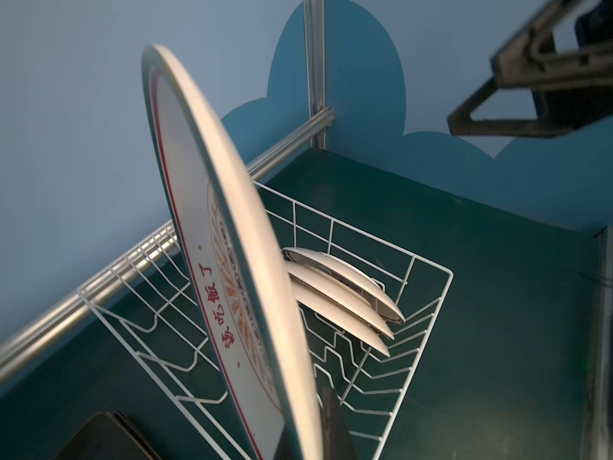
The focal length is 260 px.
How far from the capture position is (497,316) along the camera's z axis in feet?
1.40

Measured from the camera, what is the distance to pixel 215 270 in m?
0.17

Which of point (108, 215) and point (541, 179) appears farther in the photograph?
point (541, 179)

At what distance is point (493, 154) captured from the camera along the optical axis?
0.59 meters

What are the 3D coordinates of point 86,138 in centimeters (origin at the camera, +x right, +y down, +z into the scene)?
(-31.5, -12.0, 39.0)

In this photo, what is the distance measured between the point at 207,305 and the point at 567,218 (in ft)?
2.48

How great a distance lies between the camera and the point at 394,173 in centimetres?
71.4

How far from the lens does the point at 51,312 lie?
38.3cm

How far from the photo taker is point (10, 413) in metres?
0.37

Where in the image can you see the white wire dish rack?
(418, 318)

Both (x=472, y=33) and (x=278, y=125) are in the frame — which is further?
(x=278, y=125)

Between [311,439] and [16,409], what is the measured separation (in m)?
0.57

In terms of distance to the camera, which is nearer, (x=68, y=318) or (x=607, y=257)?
(x=68, y=318)

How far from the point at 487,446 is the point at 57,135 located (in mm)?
690

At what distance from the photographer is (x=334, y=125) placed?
2.626 ft

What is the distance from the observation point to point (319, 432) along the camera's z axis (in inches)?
2.48

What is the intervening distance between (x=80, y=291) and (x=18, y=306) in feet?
0.34

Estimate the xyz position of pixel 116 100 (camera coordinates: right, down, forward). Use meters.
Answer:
(-0.280, -0.176, 0.405)
